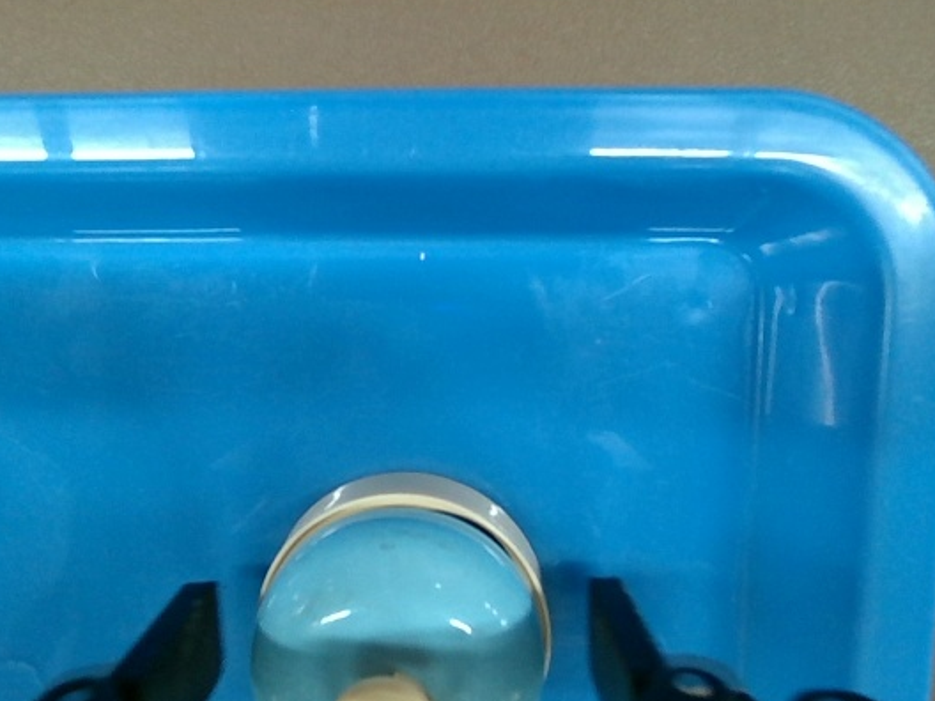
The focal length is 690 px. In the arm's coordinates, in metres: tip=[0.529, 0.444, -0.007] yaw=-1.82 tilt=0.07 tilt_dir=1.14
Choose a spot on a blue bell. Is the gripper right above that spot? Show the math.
Blue bell: at (401, 620)
Where the gripper would land: (403, 597)
Error right in the picture: about 0.005 m
Error up in the picture: about 0.015 m, after correcting for the viewing angle (in raw pixels, the point is below the landing spot)
Picture right, in the arm's axes = (cos(yaw), sin(yaw)) = (cos(-1.82), sin(-1.82)) = (-0.247, -0.969)
Picture up, in the arm's axes = (-sin(yaw), cos(yaw)) = (0.969, -0.247)
Move = error right * picture right + error up * picture up = 0.005 * (-0.247, -0.969) + 0.015 * (0.969, -0.247) = (0.013, -0.009) m
Target = tip + move = (0.529, 0.444) + (0.013, -0.009) = (0.542, 0.435) m
Length of the move = sqrt(0.013^2 + (-0.009)^2) = 0.016 m
Lined up (within 0.02 m)? 0.016 < 0.02, so yes
